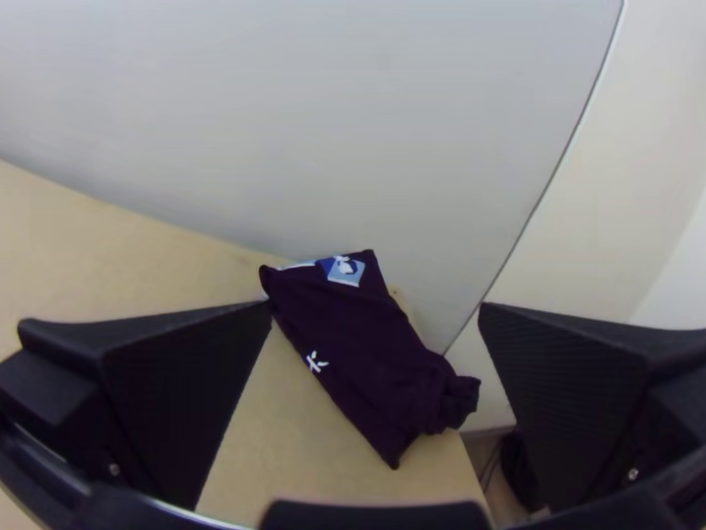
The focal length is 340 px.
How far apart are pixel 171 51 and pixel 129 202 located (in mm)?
294

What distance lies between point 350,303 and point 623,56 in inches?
32.95

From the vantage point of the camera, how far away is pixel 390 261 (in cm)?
71.7

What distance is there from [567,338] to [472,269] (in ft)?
2.460

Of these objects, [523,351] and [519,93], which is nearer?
[523,351]

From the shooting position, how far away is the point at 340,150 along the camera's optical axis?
0.568 m

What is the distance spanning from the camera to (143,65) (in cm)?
42.0

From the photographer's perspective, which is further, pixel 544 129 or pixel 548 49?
pixel 544 129

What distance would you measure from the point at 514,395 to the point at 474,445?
5.377ft

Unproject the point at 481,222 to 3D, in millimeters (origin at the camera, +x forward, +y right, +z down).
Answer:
(699, 282, -90)

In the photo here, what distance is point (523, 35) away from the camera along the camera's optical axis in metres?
0.471

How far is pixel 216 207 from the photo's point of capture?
1.927 ft

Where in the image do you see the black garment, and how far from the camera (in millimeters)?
(357, 355), 382 millimeters

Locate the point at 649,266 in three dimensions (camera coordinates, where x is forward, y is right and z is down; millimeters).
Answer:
(934, 1134, 49)

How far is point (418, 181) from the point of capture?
62.3 centimetres

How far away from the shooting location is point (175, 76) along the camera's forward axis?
0.446 meters

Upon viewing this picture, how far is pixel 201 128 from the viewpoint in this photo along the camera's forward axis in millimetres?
505
